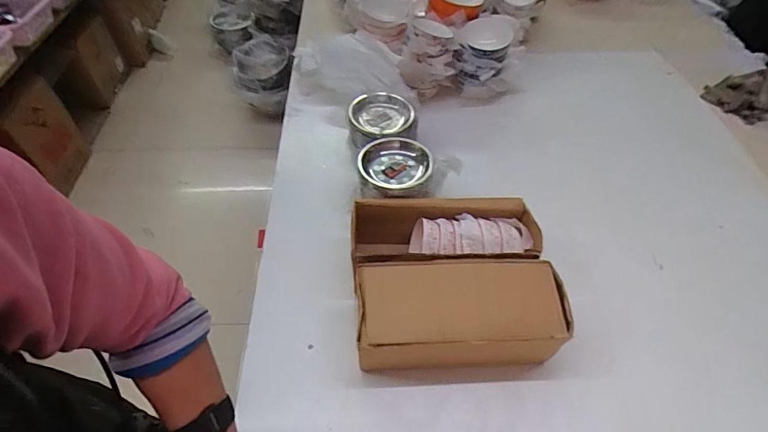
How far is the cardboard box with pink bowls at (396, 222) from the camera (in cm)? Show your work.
Endpoints: (350, 235), (538, 224)
True span ≈ 36.8 cm
Span in pixels = √((538 - 350)² + (235 - 224)²) = 188 px
Focal length ≈ 430 px
Distance = focal length × true span / span in pixels = 430 × 36.8 / 188 = 84.2 cm
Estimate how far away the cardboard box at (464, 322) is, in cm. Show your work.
Endpoints: (357, 318), (569, 308)
True span ≈ 37.0 cm
Span in pixels = √((569 - 357)² + (318 - 308)²) = 212 px
Distance = focal length × true span / span in pixels = 430 × 37.0 / 212 = 75.0 cm
